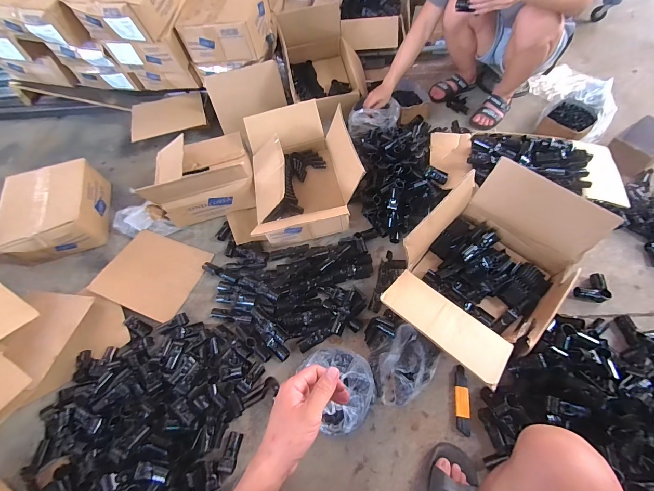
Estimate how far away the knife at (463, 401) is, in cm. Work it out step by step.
Edges: (461, 365), (463, 435)
Actual size across the view ≈ 17.1 cm
Size in the image = √((463 − 461)² + (435 − 365)²) = 70 px
Focal length ≈ 300 px
Distance from the camera = focal length × actual size ÷ size in the image = 300 × 17.1 ÷ 70 = 73.3 cm
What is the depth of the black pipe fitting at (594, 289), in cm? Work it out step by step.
Edges: (572, 293), (611, 293)
Actual size across the view ≈ 10.8 cm
Size in the image = 611 − 572 = 39 px
Distance from the camera = focal length × actual size ÷ size in the image = 300 × 10.8 ÷ 39 = 83.1 cm
